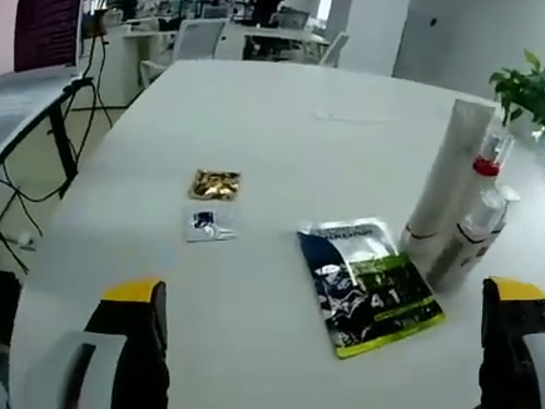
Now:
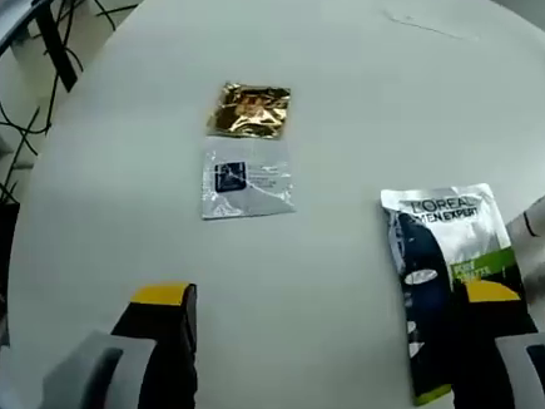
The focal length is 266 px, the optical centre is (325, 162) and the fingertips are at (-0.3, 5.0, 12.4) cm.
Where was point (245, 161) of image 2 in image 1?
[212, 211]
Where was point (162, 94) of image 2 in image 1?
[154, 174]
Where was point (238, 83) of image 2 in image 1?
[206, 170]
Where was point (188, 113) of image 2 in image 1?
[174, 186]
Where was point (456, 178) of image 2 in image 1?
[358, 214]
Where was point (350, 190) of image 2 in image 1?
[279, 226]
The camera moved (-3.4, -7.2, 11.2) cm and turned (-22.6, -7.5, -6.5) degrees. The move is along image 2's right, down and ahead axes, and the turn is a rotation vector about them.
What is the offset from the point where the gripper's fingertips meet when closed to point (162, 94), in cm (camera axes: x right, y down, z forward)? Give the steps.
Same point in image 1: (154, 174)
Lens distortion: too large to triangulate
Estimated depth ≈ 21.4 cm
Right of the camera ≈ -15.7 cm
Down from the camera ≈ -6.5 cm
From the fingertips = (right, down, depth) - fingertips = (-15.7, -6.5, 21.4) - (-0.3, 5.0, 12.4) = (-15.4, -11.5, 9.0) cm
Between the fingers? no
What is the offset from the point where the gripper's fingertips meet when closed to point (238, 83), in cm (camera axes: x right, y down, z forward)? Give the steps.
Same point in image 1: (206, 170)
Lens distortion: too large to triangulate
Estimated depth ≈ 23.5 cm
Right of the camera ≈ -8.3 cm
Down from the camera ≈ -7.5 cm
From the fingertips = (right, down, depth) - fingertips = (-8.3, -7.5, 23.5) - (-0.3, 5.0, 12.4) = (-8.0, -12.5, 11.1) cm
Between the fingers? no
